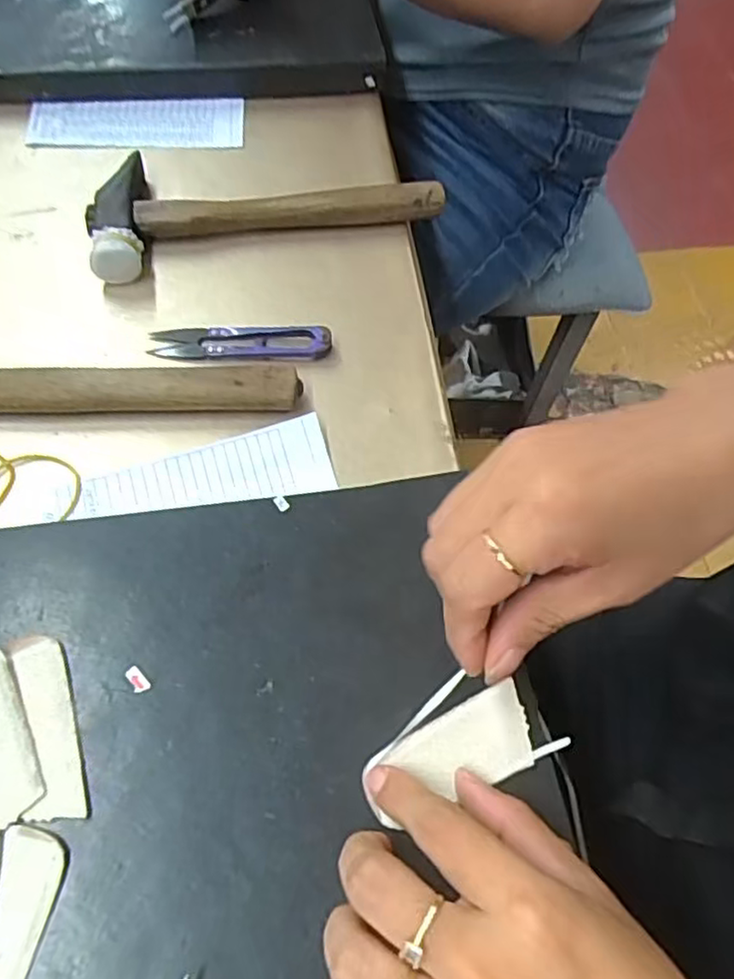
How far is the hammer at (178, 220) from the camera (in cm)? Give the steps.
Edges: (89, 263), (440, 186)
Real span across the view ≈ 22.6 cm
Span in the image = √((440 − 89)² + (263 − 186)²) = 359 px
Focal length ≈ 680 px
Depth = focal length × real span / span in the image = 680 × 22.6 / 359 = 42.8 cm
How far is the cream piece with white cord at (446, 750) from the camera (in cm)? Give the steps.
Edges: (367, 798), (526, 717)
Real span across the view ≈ 7.1 cm
Span in the image = √((526 − 367)² + (798 − 717)²) = 178 px
Depth = focal length × real span / span in the image = 680 × 7.1 / 178 = 27.1 cm
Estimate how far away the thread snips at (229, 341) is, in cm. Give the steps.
Edges: (149, 349), (332, 347)
Real span across the view ≈ 10.4 cm
Span in the image = √((332 − 149)² + (349 − 347)²) = 183 px
Depth = focal length × real span / span in the image = 680 × 10.4 / 183 = 38.6 cm
